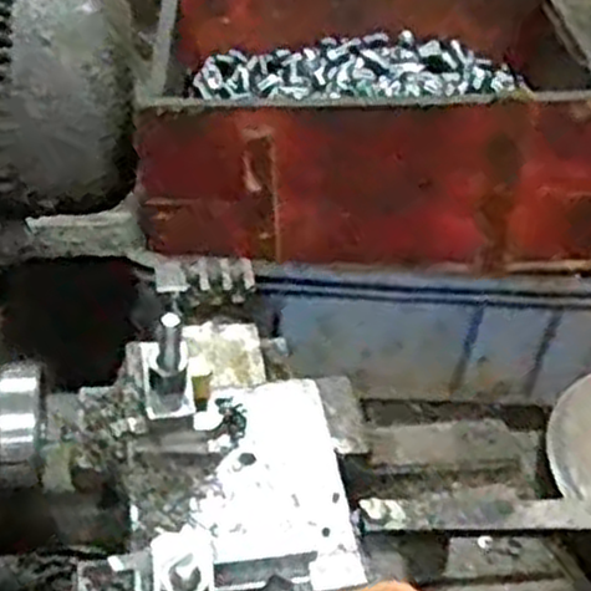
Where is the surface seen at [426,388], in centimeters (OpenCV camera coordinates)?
(11.1, 7.9, 84.1)

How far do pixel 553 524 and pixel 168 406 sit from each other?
23.7 cm

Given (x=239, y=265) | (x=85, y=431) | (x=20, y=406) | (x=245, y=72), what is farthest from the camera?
(x=245, y=72)

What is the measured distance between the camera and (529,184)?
72.4 cm

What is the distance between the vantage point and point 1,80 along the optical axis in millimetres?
689

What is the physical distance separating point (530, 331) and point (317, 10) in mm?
342

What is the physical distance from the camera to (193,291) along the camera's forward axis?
2.164 ft

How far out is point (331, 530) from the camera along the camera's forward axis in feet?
1.641

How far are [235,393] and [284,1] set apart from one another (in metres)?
0.446

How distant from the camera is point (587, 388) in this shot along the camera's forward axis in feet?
2.190

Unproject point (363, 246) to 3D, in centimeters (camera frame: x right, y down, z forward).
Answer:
(5.2, -3.7, 75.1)

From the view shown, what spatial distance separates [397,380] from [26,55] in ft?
1.307

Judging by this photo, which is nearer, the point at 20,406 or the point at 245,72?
the point at 20,406

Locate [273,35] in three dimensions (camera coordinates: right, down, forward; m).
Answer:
(-0.020, -0.237, 0.879)

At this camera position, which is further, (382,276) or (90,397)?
(382,276)

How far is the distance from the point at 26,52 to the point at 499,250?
38.7cm

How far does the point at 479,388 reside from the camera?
84.8 centimetres

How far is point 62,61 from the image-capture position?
0.707 m

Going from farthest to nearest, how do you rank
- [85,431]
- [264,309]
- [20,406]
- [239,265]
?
[264,309] → [239,265] → [85,431] → [20,406]

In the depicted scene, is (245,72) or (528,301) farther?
(245,72)

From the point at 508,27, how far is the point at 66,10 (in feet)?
1.296

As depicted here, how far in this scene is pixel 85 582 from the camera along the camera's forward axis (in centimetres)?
52.6

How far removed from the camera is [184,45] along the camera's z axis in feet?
2.851
